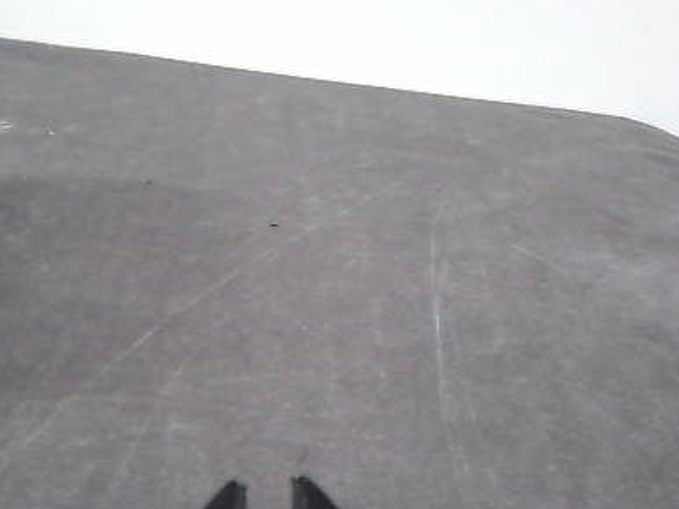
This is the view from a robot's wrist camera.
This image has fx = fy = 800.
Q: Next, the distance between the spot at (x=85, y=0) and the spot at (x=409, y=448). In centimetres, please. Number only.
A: 51.0
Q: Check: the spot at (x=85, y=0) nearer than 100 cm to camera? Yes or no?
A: Yes.
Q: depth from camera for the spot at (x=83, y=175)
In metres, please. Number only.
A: 0.469
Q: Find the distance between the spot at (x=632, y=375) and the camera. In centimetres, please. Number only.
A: 39.2
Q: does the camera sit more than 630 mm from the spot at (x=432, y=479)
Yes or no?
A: No.
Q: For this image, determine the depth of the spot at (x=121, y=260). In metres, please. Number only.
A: 0.394
